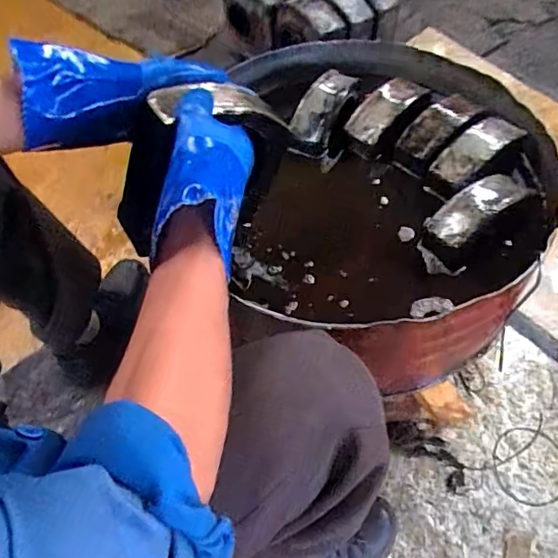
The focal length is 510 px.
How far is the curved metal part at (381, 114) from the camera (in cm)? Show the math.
Opposite edges: (410, 81), (353, 152)
Real size ≈ 14.0 cm
Size in the image = √((410 - 353)² + (152 - 81)²) = 91 px
Distance = focal length × real size / size in the image = 510 × 14.0 / 91 = 78.5 cm
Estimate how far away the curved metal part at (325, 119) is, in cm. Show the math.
Opposite edges: (351, 76), (321, 172)
Real size ≈ 16.1 cm
Size in the image = √((351 - 321)² + (172 - 76)²) = 101 px
Distance = focal length × real size / size in the image = 510 × 16.1 / 101 = 81.3 cm
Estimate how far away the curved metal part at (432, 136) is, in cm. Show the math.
Opposite edges: (465, 98), (398, 167)
Real size ≈ 14.4 cm
Size in the image = √((465 - 398)² + (167 - 98)²) = 96 px
Distance = focal length × real size / size in the image = 510 × 14.4 / 96 = 76.5 cm
